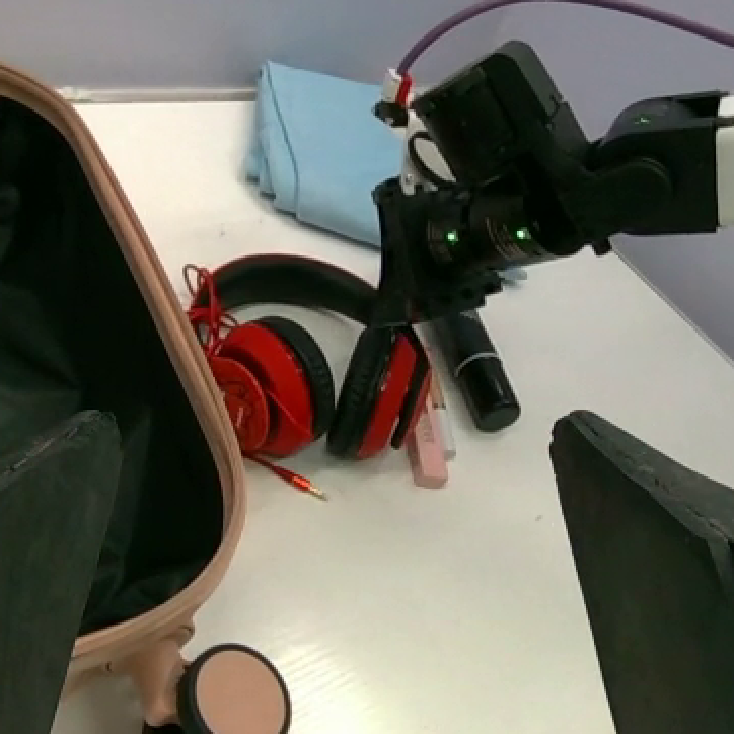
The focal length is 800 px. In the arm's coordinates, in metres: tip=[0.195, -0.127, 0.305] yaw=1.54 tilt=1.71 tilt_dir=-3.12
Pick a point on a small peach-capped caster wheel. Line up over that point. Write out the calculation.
Small peach-capped caster wheel: at (234, 708)
Going straight down, the gripper lands: below the picture
Error right in the picture ~ 0.040 m
Error up in the picture ~ 0.045 m
Picture right, in the arm's axes = (cos(yaw), sin(yaw)) = (cos(1.54), sin(1.54)) = (0.031, 1.000)
Picture up, in the arm's axes = (-sin(yaw), cos(yaw)) = (-1.000, 0.031)
Move = error right * picture right + error up * picture up = 0.040 * (0.031, 1.000) + 0.045 * (-1.000, 0.031) = (-0.044, 0.041) m
Goal = tip + move = (0.195, -0.127) + (-0.044, 0.041) = (0.151, -0.086) m
Distance to move = sqrt((-0.044)**2 + 0.041**2) = 0.060 m
Lined up already (within 0.02 m)? 0.060 >= 0.02, so no
